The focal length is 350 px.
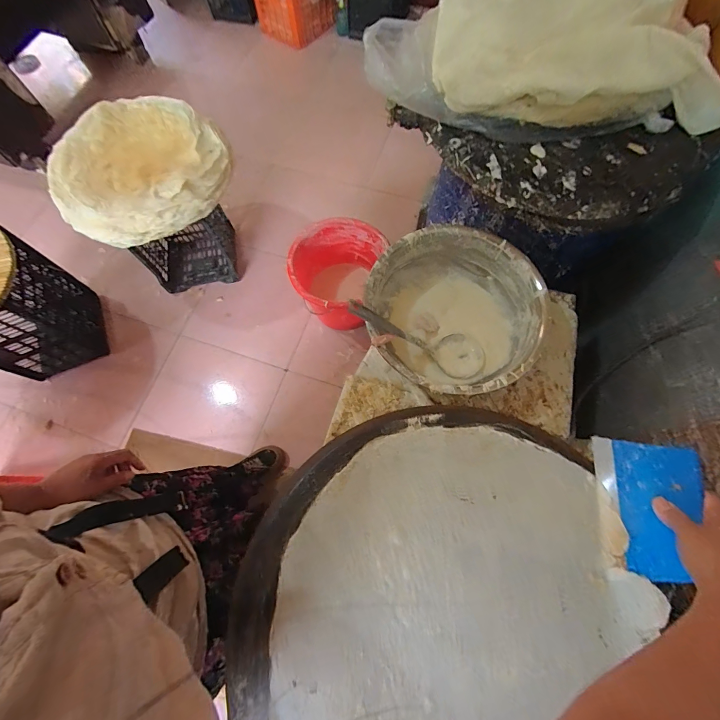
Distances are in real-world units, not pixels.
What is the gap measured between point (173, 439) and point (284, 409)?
1.398 ft

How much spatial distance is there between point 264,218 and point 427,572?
1.73m

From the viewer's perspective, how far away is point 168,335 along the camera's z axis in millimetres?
1532

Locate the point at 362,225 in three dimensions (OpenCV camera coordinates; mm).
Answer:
(10, -488, 1266)

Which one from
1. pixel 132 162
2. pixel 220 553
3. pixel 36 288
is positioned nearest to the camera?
pixel 220 553

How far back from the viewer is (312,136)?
191.3cm

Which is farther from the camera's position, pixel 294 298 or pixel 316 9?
pixel 316 9

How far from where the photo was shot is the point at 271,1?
6.487ft

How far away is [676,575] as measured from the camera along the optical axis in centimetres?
37.5

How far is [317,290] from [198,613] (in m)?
1.28

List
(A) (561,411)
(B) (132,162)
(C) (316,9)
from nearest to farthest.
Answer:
(A) (561,411) < (B) (132,162) < (C) (316,9)

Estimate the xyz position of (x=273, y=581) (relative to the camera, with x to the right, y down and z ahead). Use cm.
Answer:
(-10.7, 27.4, 43.3)

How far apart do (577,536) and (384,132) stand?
1750 mm

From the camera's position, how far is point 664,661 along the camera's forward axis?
0.25 meters

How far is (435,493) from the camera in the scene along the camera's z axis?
0.46m

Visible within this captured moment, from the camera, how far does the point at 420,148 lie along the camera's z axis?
159.0 cm

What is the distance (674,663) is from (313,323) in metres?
1.37

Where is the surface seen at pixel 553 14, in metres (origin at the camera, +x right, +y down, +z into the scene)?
(0.405, -0.724, 0.732)

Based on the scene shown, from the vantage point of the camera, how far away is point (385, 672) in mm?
397

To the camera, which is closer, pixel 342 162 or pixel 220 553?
pixel 220 553

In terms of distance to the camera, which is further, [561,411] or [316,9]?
[316,9]

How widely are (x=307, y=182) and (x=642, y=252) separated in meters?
1.52

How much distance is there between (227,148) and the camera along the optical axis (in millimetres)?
1153
